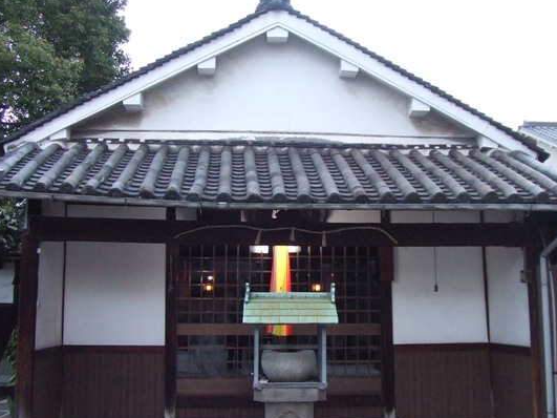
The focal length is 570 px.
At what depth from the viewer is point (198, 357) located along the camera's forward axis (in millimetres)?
9548

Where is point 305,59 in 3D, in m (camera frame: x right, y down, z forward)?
(0.49, -2.71, 10.43)

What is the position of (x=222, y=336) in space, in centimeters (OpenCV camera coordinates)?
(-93, 213, 958)

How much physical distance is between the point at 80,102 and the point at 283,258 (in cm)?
420

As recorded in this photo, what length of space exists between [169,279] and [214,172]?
7.20 feet

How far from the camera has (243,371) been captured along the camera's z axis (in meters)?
9.59

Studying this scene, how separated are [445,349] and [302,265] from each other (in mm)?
2843

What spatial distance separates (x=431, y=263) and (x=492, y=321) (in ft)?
4.69

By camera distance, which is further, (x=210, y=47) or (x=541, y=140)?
(x=541, y=140)

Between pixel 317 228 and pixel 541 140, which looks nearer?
pixel 317 228

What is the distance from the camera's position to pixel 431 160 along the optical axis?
945cm

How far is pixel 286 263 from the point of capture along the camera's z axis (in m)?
9.31

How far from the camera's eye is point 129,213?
960cm

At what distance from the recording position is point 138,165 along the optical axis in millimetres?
8487

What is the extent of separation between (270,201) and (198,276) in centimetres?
284

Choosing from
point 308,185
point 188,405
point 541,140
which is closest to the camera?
point 308,185

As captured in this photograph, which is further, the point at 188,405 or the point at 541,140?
the point at 541,140

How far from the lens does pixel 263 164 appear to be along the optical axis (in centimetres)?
900

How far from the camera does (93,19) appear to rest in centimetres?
1989

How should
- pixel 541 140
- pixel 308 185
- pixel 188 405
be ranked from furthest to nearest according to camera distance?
pixel 541 140
pixel 188 405
pixel 308 185

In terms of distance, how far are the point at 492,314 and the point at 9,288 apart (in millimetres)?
10576

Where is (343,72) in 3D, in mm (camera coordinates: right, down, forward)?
(1156, -2414, 10226)

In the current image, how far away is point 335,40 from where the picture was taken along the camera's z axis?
9.99 m
